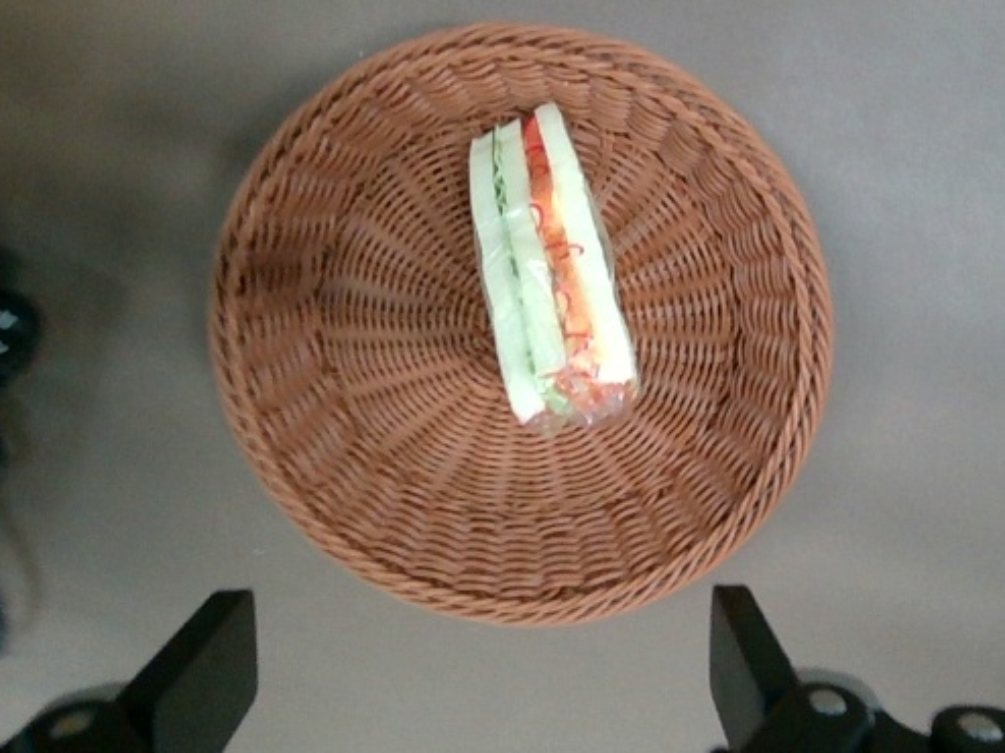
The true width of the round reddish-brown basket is 11.4 in.
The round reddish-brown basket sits 16.8 in from the camera.
